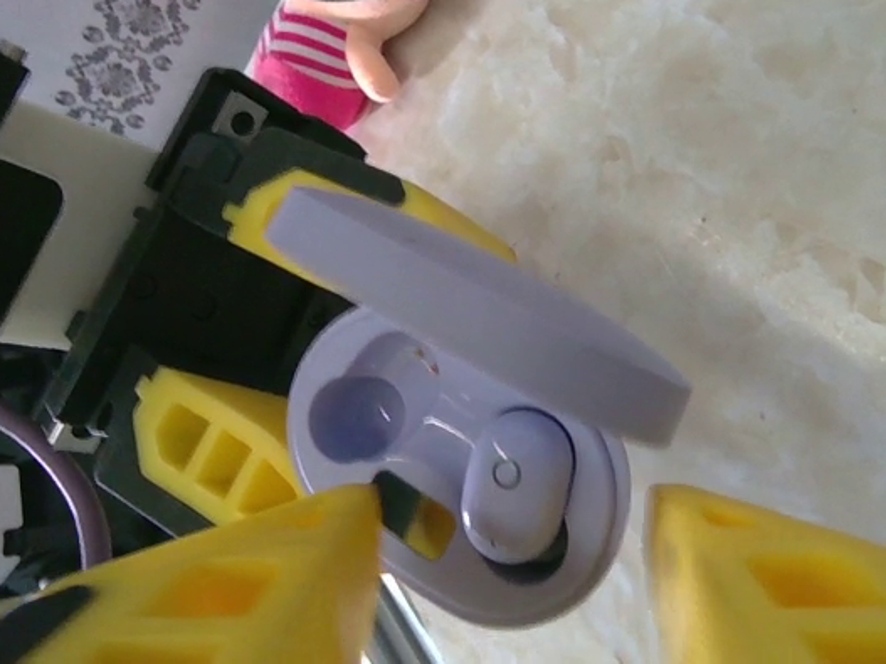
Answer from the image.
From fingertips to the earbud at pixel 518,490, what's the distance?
0.2 in.
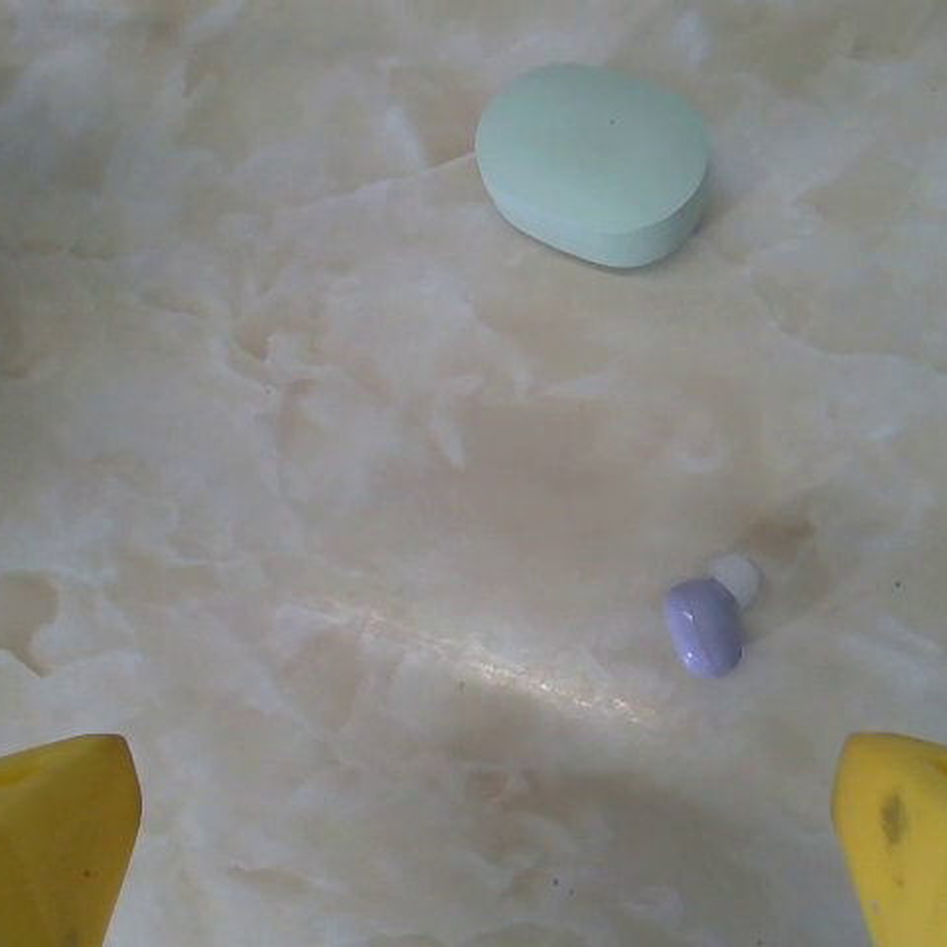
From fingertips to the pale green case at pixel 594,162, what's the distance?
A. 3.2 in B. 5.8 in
B.
